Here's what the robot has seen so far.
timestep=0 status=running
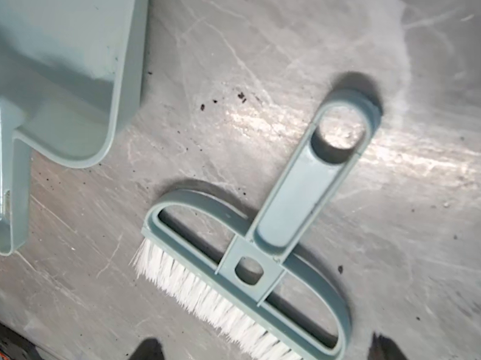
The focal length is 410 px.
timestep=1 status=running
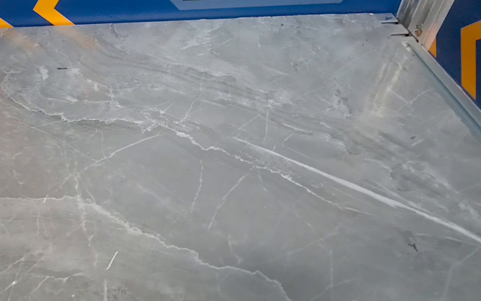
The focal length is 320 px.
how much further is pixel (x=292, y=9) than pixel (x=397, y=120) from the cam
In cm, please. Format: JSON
{"estimate_cm": 15.6}

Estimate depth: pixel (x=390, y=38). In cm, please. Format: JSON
{"estimate_cm": 38.0}

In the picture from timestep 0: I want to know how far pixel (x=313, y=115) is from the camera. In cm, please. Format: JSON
{"estimate_cm": 13.0}

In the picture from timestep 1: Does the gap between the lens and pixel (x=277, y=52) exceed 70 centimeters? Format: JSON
{"estimate": false}

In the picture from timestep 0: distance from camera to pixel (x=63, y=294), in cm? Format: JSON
{"estimate_cm": 35.1}

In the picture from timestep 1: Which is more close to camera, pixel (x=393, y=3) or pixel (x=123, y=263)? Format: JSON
{"estimate": "pixel (x=123, y=263)"}

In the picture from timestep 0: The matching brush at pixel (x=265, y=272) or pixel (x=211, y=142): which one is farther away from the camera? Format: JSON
{"estimate": "matching brush at pixel (x=265, y=272)"}

